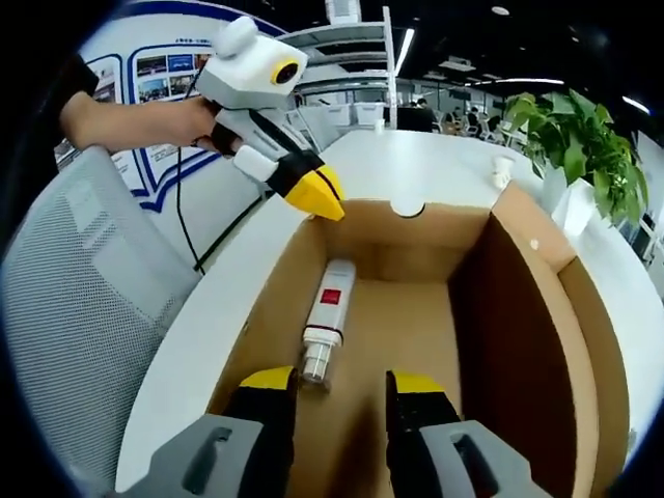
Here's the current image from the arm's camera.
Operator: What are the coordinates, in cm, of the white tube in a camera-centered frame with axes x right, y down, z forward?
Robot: (-1.3, 3.7, 16.3)
